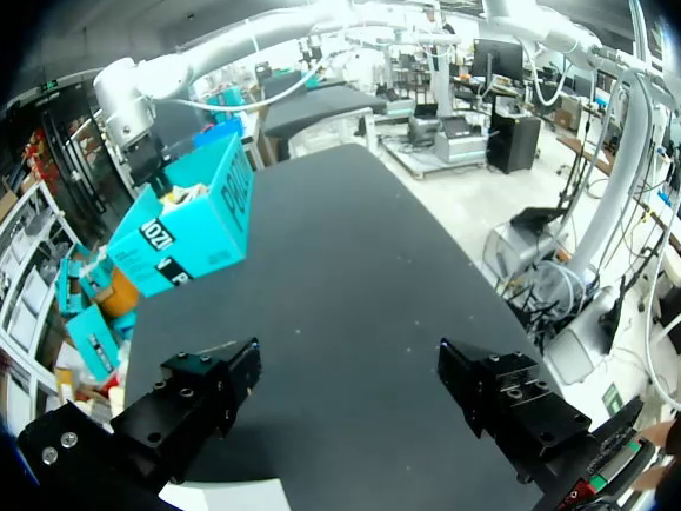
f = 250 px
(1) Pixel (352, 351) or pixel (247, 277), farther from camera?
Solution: pixel (247, 277)
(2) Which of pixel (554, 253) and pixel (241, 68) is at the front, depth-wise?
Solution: pixel (554, 253)
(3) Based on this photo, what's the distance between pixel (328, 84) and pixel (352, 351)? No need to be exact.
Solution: 104 inches
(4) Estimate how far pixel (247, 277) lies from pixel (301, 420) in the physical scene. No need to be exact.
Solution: 11 inches
